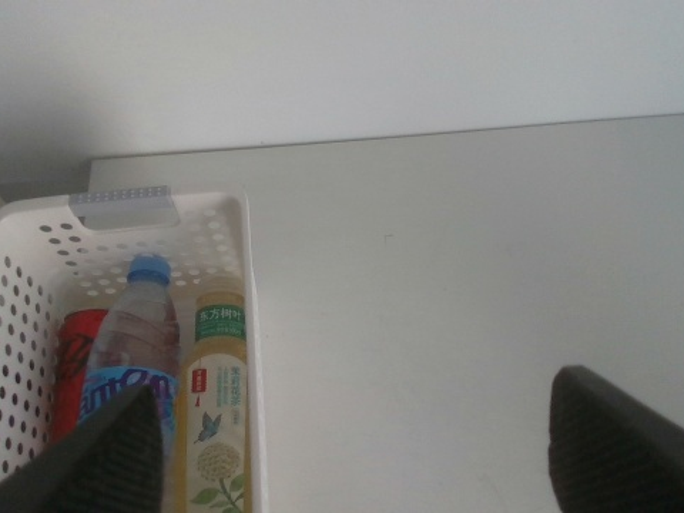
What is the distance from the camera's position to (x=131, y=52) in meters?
0.52

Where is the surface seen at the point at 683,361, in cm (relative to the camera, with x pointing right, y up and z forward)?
(28.0, -8.6, 53.3)

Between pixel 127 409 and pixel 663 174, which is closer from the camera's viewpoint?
pixel 127 409

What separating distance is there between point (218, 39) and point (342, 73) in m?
0.11

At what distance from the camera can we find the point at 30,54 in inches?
20.42

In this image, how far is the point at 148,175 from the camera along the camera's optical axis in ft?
2.13

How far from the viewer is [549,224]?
0.60 metres

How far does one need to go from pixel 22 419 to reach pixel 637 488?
0.44 m

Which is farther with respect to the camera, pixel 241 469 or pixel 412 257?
pixel 412 257

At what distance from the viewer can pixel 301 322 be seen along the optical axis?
566mm

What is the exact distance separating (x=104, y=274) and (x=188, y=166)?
0.17 meters

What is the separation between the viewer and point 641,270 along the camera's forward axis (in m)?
0.58

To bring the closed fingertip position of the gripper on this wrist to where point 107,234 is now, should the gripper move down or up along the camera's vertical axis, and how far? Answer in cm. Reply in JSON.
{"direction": "up", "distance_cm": 4.8}

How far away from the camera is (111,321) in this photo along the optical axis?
18.23 inches

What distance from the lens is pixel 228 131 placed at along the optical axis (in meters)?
0.62

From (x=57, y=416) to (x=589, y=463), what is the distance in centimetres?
45.8

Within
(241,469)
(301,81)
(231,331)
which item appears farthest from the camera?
(301,81)

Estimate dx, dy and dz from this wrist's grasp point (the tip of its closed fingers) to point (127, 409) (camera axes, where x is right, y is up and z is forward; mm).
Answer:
(-38, 7, -17)

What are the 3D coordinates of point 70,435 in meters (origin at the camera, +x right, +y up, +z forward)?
(-0.039, -0.026, 0.094)

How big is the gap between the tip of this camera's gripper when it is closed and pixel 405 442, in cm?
40.6

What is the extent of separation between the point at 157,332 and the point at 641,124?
1.690ft

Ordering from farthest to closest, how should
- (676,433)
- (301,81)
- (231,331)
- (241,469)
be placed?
(301,81) > (231,331) > (241,469) > (676,433)

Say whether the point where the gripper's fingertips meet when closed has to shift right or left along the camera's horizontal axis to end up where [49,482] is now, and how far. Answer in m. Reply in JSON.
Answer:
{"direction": "left", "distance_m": 0.041}

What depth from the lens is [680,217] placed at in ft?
1.98

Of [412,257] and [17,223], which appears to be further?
[412,257]

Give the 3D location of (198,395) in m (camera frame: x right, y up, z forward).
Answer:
(-0.102, -0.099, 0.459)

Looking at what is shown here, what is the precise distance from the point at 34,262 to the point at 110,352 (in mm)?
101
